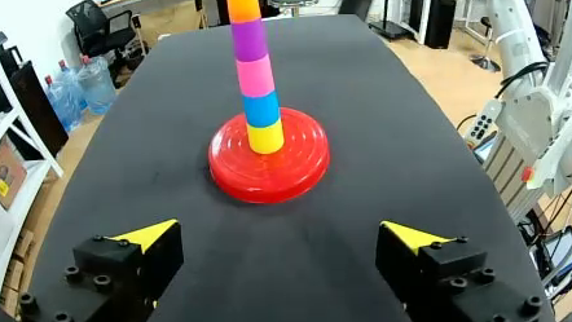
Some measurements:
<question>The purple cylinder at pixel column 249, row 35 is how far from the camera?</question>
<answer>approximately 27.1 centimeters</answer>
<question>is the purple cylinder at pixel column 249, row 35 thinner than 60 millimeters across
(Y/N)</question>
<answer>Y</answer>
